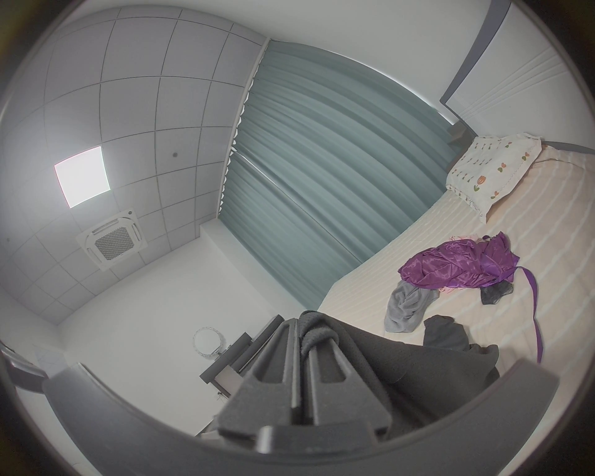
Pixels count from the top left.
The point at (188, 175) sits 79.5 inches from the camera.
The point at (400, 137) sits 44.4 inches from the camera.
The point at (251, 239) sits 117.0 inches from the camera.
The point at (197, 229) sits 121.1 inches from the camera.
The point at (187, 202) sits 93.1 inches from the camera.
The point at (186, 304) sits 94.2 inches from the camera.
